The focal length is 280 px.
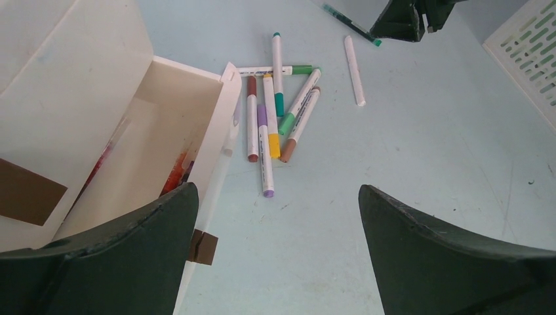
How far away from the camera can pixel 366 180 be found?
364 millimetres

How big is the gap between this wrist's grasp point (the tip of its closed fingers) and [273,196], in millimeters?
189

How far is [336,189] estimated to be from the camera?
0.354 meters

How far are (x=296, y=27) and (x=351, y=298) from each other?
0.389m

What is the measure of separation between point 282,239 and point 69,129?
237 millimetres

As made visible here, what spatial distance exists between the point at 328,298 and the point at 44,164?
28.3cm

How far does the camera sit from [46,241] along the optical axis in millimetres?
143

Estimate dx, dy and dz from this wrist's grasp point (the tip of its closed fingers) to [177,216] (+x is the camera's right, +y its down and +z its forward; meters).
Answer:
(-0.043, 0.007, -0.027)

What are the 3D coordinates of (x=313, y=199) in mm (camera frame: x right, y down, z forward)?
(42, 50, 345)

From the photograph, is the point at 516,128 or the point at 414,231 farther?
the point at 516,128

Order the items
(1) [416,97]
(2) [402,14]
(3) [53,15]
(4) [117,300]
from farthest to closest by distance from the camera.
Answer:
(1) [416,97] → (2) [402,14] → (3) [53,15] → (4) [117,300]

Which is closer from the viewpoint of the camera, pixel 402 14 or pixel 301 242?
pixel 301 242

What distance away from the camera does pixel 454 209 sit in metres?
0.368

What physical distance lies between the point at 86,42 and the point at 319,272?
0.959ft

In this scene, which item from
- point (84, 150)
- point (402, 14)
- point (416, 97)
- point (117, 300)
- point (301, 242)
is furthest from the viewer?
point (416, 97)

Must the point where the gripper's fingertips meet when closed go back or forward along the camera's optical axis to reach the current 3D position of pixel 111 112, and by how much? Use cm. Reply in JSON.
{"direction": "forward", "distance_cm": 2.3}

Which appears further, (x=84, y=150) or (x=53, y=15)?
(x=84, y=150)

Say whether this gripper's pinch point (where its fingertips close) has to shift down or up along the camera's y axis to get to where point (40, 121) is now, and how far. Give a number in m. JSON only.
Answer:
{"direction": "up", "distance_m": 0.034}

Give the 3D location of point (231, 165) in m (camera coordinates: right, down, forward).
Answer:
(-0.059, 0.009, 0.345)

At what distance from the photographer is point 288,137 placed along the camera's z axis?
367mm

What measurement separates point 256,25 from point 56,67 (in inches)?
14.05

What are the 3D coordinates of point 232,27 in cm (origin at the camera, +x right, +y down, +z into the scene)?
(-7.1, -19.9, 42.6)

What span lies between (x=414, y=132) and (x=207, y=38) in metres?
0.330

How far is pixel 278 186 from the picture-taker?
0.345 m

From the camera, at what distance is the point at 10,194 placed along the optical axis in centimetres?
11.4

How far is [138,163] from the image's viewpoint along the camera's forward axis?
9.59 inches

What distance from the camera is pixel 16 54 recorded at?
0.104 metres
